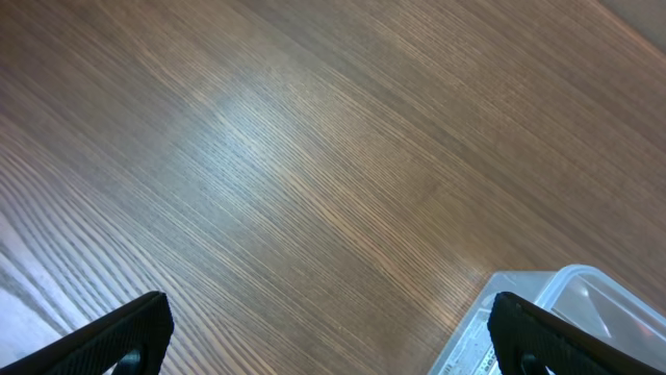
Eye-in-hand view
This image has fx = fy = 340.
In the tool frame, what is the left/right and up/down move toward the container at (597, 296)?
right by 25.1 cm, down by 15.9 cm
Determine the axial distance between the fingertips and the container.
approx. 16.9 cm
